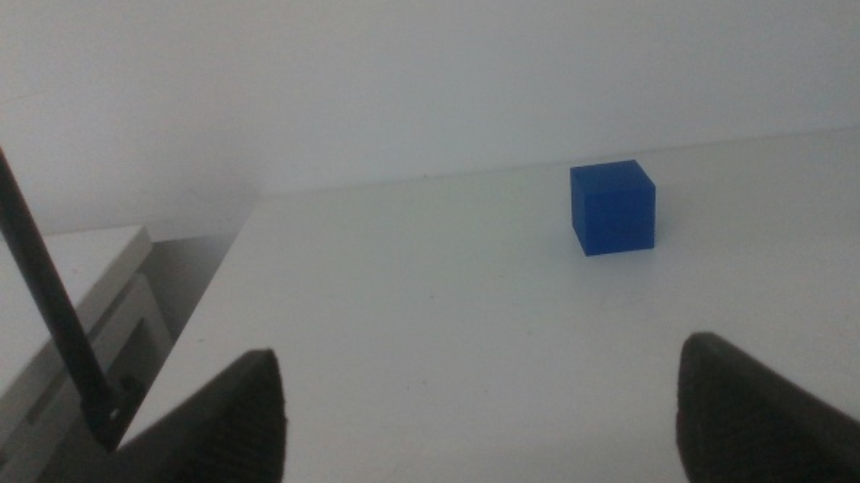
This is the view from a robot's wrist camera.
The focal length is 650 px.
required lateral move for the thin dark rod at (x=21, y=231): Left
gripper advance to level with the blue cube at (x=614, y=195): 0.333 m
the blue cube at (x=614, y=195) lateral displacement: Right: 0.102 m
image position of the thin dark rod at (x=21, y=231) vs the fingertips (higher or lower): Higher
